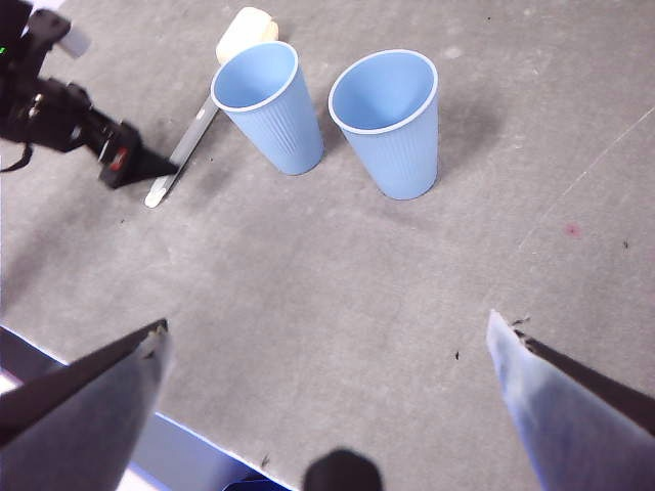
side-to-side offset of the blue cup at <383, 99> from fingertips
Answer: 4.1 cm right or so.
Along the approach direction, how far is the blue cup at <383, 99> past the fingertips?
Answer: I'd say 29.3 cm.
